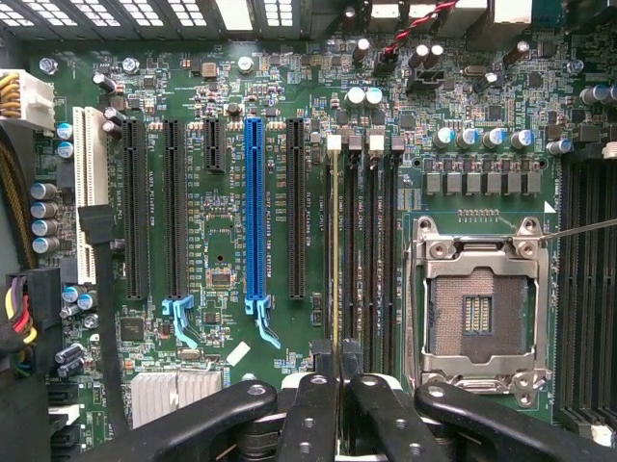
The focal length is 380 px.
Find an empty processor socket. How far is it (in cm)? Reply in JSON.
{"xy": [478, 312], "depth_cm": 20.0}
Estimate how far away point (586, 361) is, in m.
0.202
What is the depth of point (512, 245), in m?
0.197
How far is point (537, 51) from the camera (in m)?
0.195
